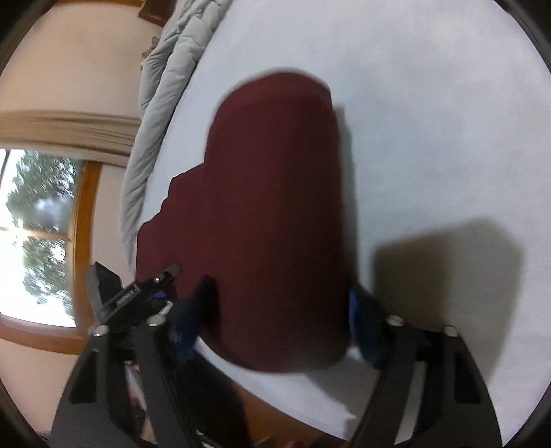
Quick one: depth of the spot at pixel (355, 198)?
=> 11.6 centimetres.
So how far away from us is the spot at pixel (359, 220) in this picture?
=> 11.3 centimetres.
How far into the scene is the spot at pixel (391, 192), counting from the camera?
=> 10.0 centimetres.
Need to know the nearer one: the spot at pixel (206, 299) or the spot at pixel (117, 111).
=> The spot at pixel (206, 299).
